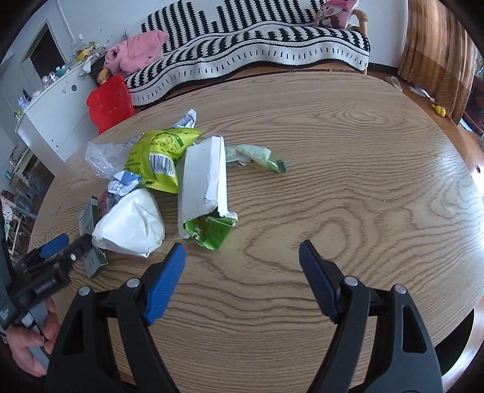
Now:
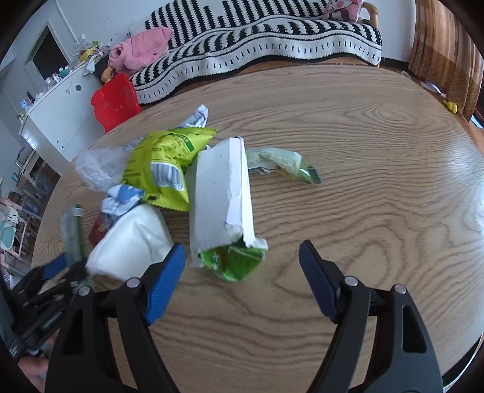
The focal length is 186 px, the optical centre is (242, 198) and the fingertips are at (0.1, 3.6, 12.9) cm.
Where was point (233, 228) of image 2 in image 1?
[210, 202]
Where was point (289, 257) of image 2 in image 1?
[258, 232]
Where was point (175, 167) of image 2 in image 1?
[168, 158]
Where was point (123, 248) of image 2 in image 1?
[123, 221]
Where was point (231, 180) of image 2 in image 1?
[211, 168]
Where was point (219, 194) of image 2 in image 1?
[201, 178]
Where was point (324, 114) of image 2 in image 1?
[297, 117]
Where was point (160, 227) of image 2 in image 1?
[153, 207]
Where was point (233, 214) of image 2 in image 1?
[211, 192]
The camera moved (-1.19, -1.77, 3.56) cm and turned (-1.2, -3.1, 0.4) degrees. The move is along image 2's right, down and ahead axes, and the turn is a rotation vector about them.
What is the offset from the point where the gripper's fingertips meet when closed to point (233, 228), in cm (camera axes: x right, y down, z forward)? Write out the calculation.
In image 1: (210, 202)
Lens distortion: small
With the camera's turn undone = (210, 202) rotated by (1.2, 3.1, -0.4) degrees = (220, 198)
Disparity in y = 198 − 228 = -30 px
Pixels from centre = 198 − 198 = 0 px
Depth = (focal length × move down − pixels from centre × move ahead) ÷ disparity = (186 × (-1.77) − 0 × 3.56) ÷ (-30) = (-329.22 − 0) ÷ (-30) = -329.22 ÷ (-30) = 11.0 cm
Right of the camera = (x − centre x) × depth ÷ focal length = (233 − 242) × 11.0 ÷ 186 = -0.5 cm
Down from the camera = (y − centre y) × depth ÷ focal length = (228 − 198) × 11.0 ÷ 186 = 1.8 cm
Offset = (right, down, depth) − fingertips = (-0.5, 1.8, 11.0) − (0.1, 3.6, 12.9) = (-0.6, -1.8, -1.9) cm
If I closed now, would that point be between the fingertips? no
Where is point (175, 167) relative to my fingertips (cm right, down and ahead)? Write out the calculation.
In image 1: (168, 158)
Lens distortion: too large to triangulate
Estimated depth ≈ 13.2 cm
Right of the camera ≈ -5.1 cm
Down from the camera ≈ -2.3 cm
Offset = (right, down, depth) − fingertips = (-5.1, -2.3, 13.2) − (0.1, 3.6, 12.9) = (-5.2, -5.9, 0.3) cm
If I closed now, would that point be between the fingertips? no
